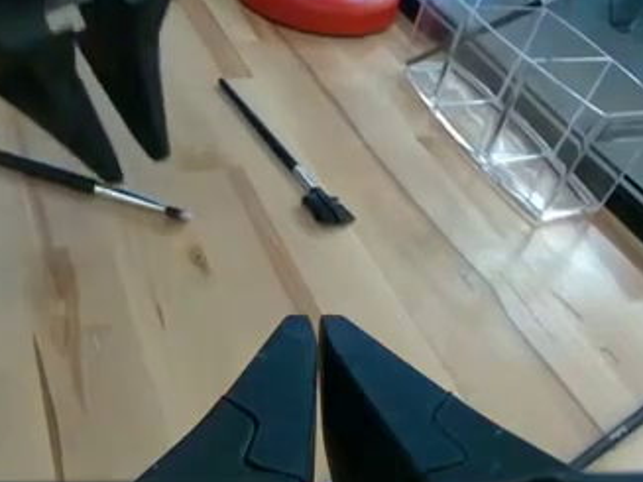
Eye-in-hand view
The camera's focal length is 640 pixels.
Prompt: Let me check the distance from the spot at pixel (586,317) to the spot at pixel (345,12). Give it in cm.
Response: 30.7 cm or so.

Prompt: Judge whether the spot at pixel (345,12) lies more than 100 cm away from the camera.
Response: Nope.

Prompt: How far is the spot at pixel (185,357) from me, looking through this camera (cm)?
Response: 27.5 cm or so.

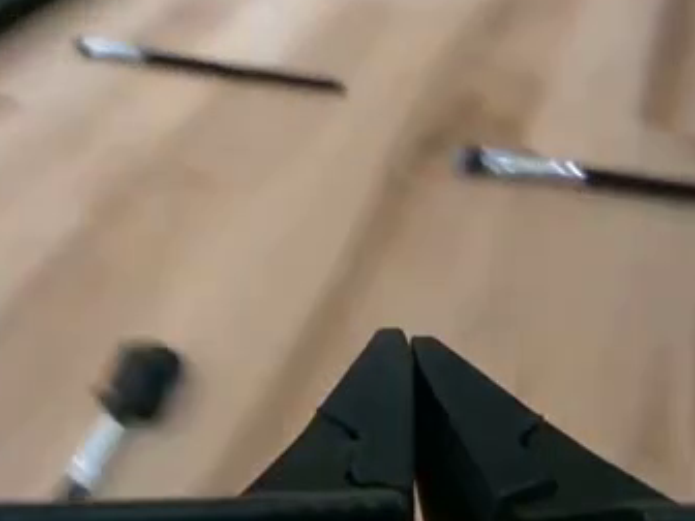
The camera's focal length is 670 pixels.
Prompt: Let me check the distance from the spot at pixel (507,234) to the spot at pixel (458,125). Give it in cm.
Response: 7.2 cm or so.

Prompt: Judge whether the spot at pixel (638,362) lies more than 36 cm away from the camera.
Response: Nope.

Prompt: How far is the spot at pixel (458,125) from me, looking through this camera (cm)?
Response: 31.1 cm or so.

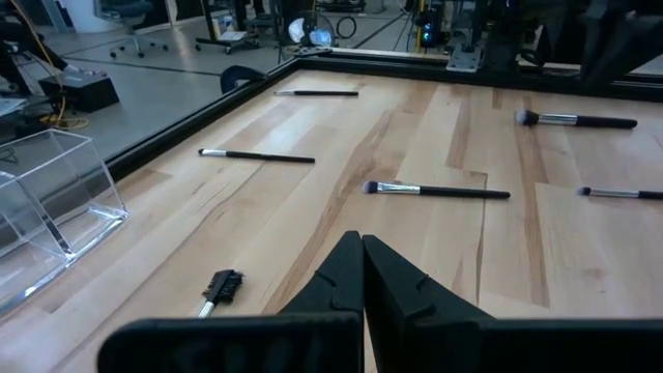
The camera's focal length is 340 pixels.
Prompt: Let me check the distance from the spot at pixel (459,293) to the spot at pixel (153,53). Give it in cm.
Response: 478.6 cm or so.

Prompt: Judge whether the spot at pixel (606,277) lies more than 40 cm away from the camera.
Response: Nope.

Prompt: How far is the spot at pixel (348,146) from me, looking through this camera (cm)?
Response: 40.0 cm or so.

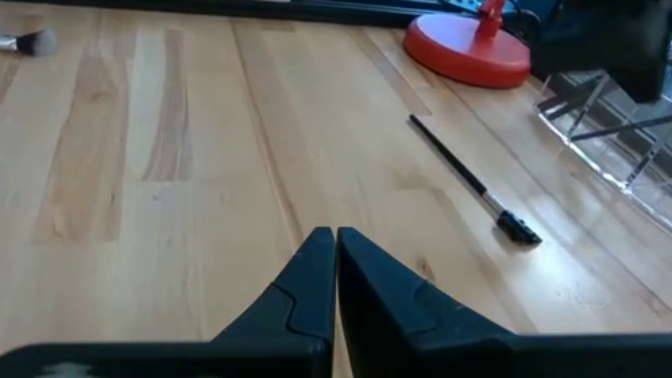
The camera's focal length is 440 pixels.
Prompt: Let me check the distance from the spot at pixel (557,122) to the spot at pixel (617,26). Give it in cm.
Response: 24.0 cm or so.

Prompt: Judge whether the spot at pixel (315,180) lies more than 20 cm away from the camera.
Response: Yep.

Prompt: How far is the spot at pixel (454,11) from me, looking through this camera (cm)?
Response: 61.7 cm or so.

